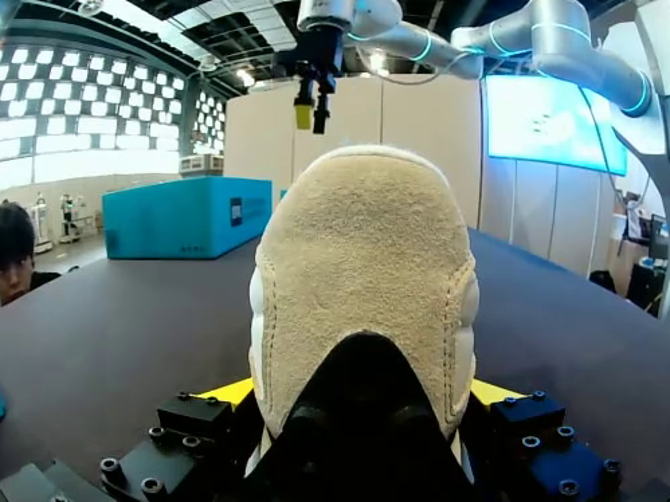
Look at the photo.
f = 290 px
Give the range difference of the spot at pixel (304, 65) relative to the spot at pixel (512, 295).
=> It's 8.5 cm farther away.
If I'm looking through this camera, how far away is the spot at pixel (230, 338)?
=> Maybe 20.9 cm.
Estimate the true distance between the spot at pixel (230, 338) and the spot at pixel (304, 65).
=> Somewhere around 39.6 cm.
